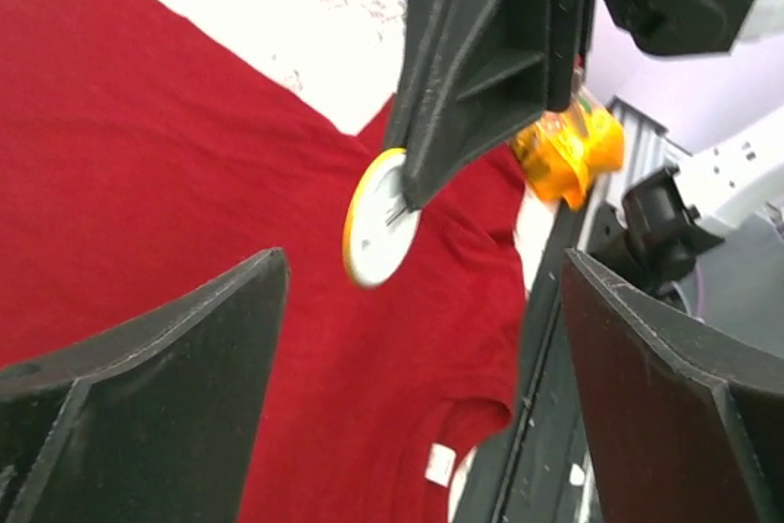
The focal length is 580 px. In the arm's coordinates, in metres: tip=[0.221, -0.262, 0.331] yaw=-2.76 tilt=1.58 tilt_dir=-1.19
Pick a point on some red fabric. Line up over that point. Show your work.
Red fabric: at (140, 160)
Where the gripper would land: (252, 507)
Offset right in the picture ≈ -0.145 m
Offset up in the picture ≈ 0.249 m
Picture right, in the arm's axes = (cos(yaw), sin(yaw)) = (cos(-2.76), sin(-2.76)) = (-0.928, -0.372)
Picture up, in the arm's axes = (-sin(yaw), cos(yaw)) = (0.372, -0.928)
Move = offset right × picture right + offset up × picture up = -0.145 × (-0.928, -0.372) + 0.249 × (0.372, -0.928) = (0.227, -0.177) m
New position = tip + move = (0.221, -0.262) + (0.227, -0.177) = (0.448, -0.439) m
Distance to move = √(0.227² + (-0.177)²) = 0.288 m
Lined up before moving (within 0.02 m)? 0.288 ≥ 0.02, so no
